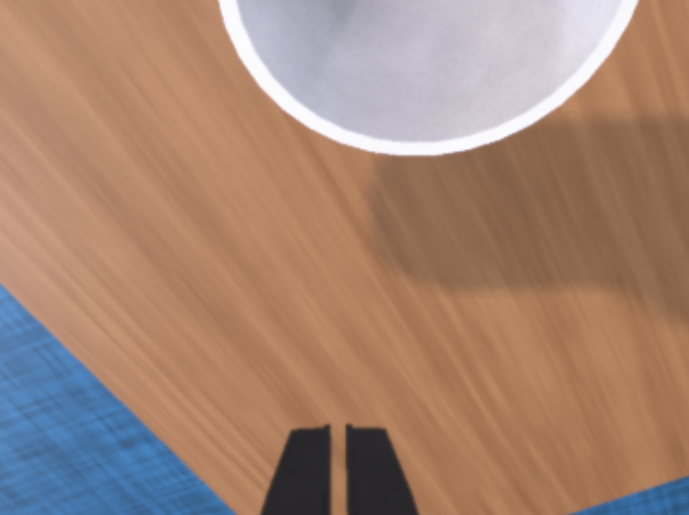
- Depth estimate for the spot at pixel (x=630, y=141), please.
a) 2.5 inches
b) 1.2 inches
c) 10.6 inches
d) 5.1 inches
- c) 10.6 inches
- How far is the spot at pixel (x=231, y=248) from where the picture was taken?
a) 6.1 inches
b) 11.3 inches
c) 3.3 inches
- b) 11.3 inches
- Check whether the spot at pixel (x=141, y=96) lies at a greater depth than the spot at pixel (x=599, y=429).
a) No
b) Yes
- a) No
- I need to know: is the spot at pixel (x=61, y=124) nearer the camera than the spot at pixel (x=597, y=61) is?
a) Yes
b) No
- b) No
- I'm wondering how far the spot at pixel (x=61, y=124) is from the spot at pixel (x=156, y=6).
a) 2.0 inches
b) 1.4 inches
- a) 2.0 inches
